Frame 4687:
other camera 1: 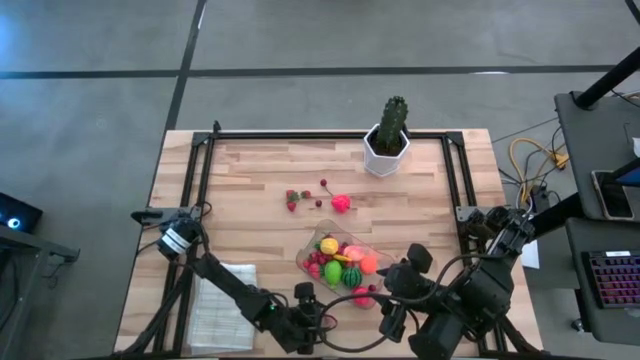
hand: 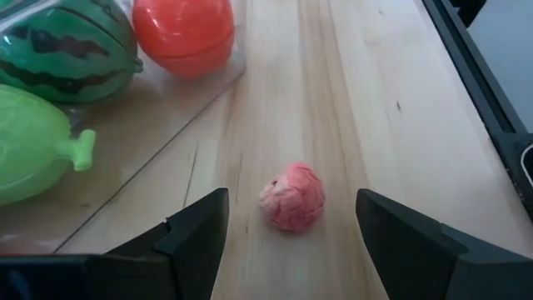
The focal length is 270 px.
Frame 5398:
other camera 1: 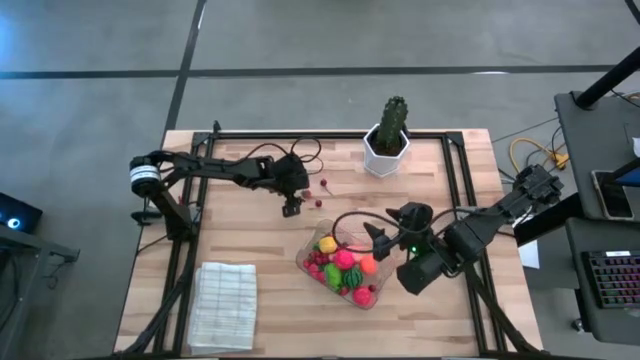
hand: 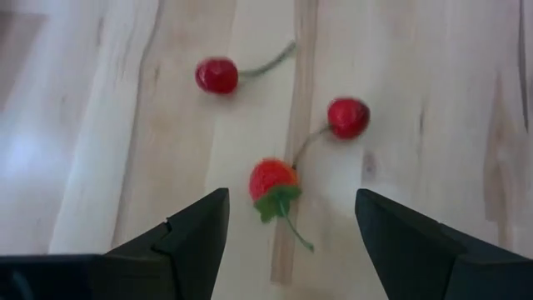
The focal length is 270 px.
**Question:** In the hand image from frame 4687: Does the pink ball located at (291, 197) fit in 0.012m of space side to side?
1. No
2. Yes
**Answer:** 1

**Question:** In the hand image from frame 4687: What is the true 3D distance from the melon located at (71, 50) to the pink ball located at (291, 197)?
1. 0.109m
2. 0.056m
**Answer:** 1

